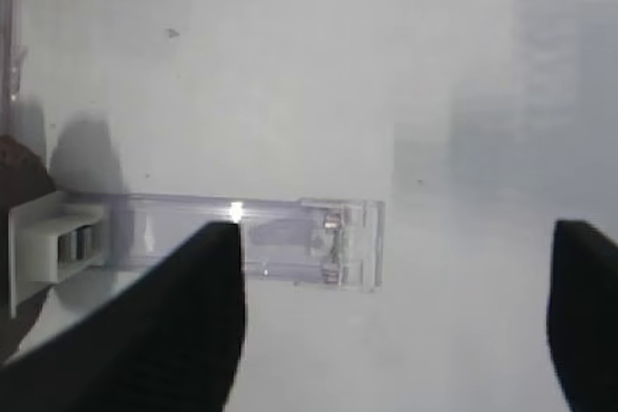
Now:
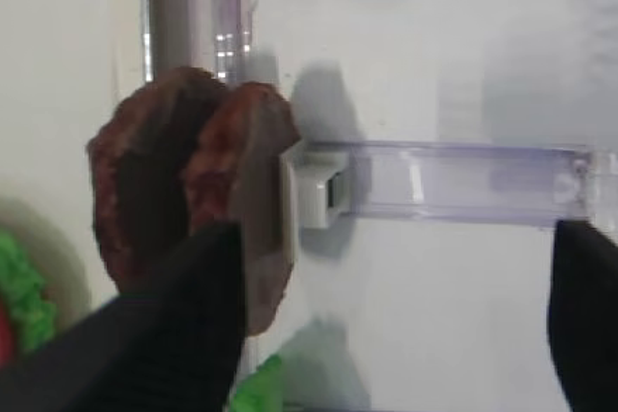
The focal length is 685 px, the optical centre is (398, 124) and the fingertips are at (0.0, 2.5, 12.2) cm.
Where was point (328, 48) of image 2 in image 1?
[98, 100]
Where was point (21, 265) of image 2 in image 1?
out of view
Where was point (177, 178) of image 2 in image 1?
out of view
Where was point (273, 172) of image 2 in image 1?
[2, 225]
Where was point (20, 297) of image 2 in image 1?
out of view
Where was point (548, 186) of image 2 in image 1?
[305, 241]
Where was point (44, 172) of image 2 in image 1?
out of view
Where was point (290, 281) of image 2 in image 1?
[28, 337]
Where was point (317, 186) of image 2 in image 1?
[49, 239]
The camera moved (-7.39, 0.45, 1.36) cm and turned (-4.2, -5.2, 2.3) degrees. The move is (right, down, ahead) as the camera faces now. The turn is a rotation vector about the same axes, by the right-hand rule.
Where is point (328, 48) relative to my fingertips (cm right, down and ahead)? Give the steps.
Match in image 1: (98, 100)
Lens distortion: small
Corrected for the turn = (98, 100) rotated by (4.2, 5.2, -2.3) degrees = (167, 62)
Parallax in x = 167 - 328 = -161 px
Pixels from centre = 167 - 398 = -231 px
Depth = (focal length × move right - pixels from centre × move ahead) / parallax = (685 × (-7.39) - (-231) × 1.36) / (-161) = (-5062.15 - (-314.16)) / (-161) = -4747.99 / (-161) = 29.5 cm
Right of the camera = (x - centre x) × depth / focal length = (328 - 398) × 29.5 / 685 = -3.0 cm
Down from the camera = (y - centre y) × depth / focal length = (48 - 124) × 29.5 / 685 = -3.3 cm
From the fingertips = (right, down, depth) - fingertips = (-3.0, -3.3, 29.5) - (0.0, 2.5, 12.2) = (-3.0, -5.8, 17.3) cm
Between the fingers? no
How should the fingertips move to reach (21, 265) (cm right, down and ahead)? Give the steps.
Match in image 1: out of view, so can't triangulate
Estimated depth ≈ 30.0 cm
Right of the camera ≈ -16.3 cm
Down from the camera ≈ 6.1 cm
From the fingertips = (right, down, depth) - fingertips = (-16.3, 6.1, 30.0) - (0.0, 2.5, 12.2) = (-16.3, 3.6, 17.8) cm
Between the fingers? no
